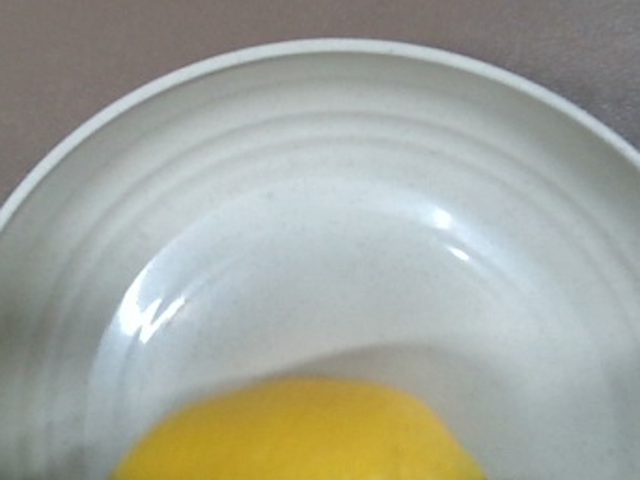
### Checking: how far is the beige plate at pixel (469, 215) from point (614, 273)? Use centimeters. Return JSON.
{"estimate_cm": 3.5}

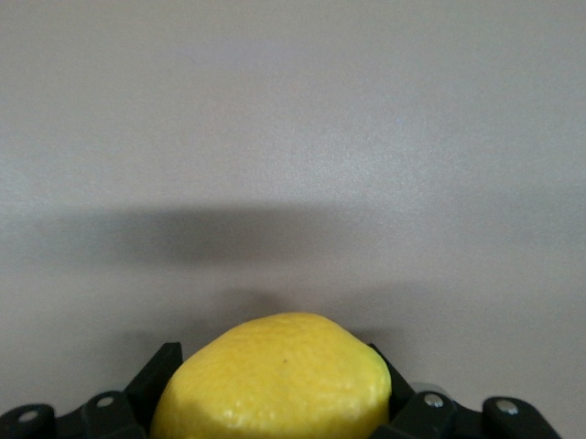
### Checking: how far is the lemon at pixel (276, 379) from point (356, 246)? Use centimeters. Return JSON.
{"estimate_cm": 8.7}

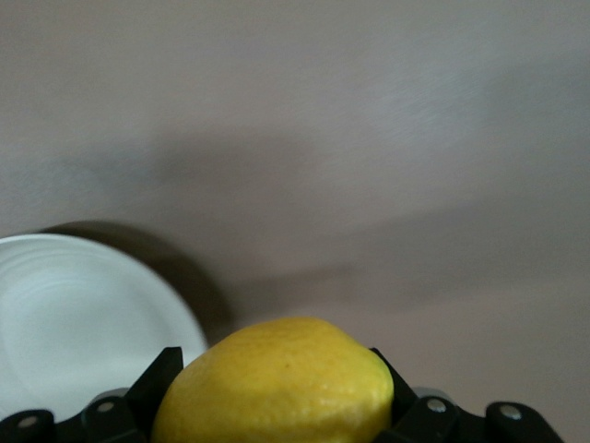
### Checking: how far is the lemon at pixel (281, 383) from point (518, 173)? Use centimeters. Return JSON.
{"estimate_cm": 21.0}

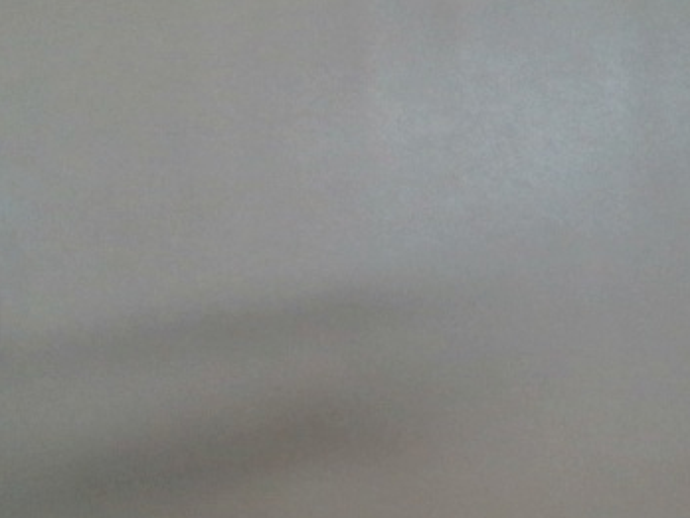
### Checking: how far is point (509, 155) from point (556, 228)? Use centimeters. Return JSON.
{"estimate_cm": 6.6}

